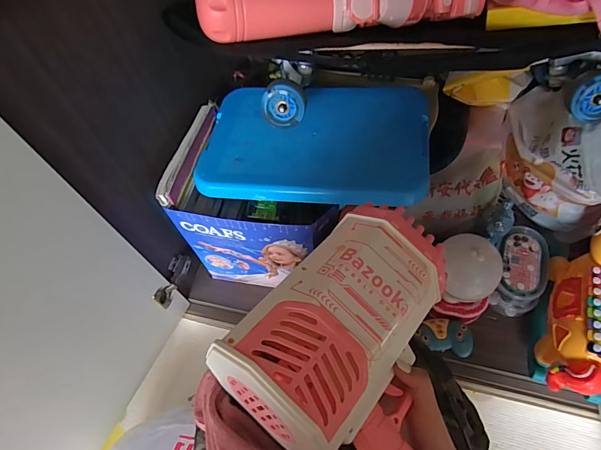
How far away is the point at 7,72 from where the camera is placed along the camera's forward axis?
385mm

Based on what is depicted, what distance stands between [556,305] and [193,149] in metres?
0.67

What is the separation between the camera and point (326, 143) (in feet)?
2.08

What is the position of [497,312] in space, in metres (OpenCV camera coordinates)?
(0.391, 0.174, 0.725)

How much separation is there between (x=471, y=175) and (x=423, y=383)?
46.6cm

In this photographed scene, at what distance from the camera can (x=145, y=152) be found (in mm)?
602

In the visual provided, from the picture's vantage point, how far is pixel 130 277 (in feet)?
2.11

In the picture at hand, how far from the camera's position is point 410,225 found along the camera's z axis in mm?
359

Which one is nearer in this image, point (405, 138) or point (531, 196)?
point (405, 138)

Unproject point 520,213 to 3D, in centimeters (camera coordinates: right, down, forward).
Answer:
(45.7, -2.3, 76.2)

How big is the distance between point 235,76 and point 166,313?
0.50 m

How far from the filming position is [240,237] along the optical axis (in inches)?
24.71

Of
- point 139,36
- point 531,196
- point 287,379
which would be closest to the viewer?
point 287,379

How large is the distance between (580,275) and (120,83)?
0.75 meters

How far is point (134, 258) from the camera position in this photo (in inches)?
24.85

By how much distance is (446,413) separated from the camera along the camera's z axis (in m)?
0.39

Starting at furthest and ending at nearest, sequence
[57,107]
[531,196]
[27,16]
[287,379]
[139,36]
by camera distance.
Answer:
1. [531,196]
2. [139,36]
3. [57,107]
4. [27,16]
5. [287,379]

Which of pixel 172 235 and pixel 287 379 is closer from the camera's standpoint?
pixel 287 379

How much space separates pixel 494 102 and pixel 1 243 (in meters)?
0.75

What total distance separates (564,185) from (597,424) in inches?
16.72

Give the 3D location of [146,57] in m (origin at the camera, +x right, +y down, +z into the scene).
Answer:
(-0.222, -0.243, 0.571)

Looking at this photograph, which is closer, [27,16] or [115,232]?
[27,16]

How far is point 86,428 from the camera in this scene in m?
0.67
